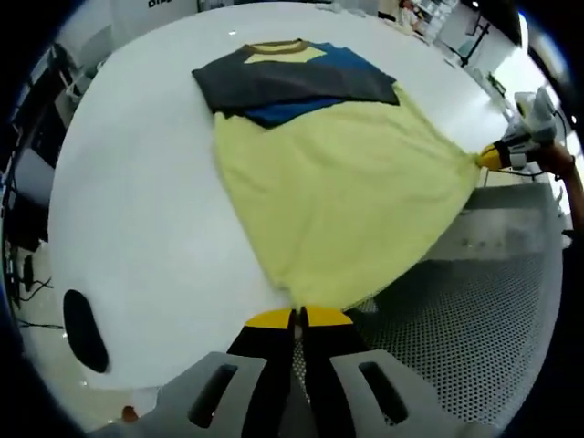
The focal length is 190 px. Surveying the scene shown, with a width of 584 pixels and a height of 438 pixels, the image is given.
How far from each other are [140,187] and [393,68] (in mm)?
532

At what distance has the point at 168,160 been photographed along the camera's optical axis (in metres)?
0.168

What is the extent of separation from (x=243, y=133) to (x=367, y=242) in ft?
0.546

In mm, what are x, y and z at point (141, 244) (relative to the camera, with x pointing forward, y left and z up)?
(139, 146, -24)

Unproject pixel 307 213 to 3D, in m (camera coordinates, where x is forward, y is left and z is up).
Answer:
(0.170, -0.009, 0.004)

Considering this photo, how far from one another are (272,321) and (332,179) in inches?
5.45

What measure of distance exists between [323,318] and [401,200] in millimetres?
159

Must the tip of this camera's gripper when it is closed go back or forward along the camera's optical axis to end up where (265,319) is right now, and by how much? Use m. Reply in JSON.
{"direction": "back", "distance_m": 0.032}

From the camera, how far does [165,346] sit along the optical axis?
115 mm

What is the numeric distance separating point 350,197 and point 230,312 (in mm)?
149

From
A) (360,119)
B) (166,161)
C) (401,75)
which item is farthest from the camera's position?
(401,75)

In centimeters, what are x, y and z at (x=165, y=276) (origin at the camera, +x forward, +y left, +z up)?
(13.6, 11.4, -5.0)

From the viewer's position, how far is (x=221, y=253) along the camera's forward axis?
0.492ft

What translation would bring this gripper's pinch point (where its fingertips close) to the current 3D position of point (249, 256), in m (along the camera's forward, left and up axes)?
(0.028, 0.035, 0.019)

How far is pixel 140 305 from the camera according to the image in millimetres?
122

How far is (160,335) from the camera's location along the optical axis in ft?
0.386

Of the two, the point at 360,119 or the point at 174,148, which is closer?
the point at 174,148

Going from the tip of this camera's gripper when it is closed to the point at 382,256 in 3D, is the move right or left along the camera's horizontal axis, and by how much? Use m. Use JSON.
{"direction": "right", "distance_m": 0.084}

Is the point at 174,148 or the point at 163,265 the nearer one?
the point at 163,265

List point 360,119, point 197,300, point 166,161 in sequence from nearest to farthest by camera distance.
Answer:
point 197,300 → point 166,161 → point 360,119

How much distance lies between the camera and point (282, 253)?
15.7 centimetres

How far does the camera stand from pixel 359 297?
0.140 metres

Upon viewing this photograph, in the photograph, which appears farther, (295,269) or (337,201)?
(337,201)

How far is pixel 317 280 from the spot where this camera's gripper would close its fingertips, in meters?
0.035

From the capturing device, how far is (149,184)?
0.515ft

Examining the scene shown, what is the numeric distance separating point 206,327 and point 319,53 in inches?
17.49

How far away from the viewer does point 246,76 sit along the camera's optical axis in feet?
0.685
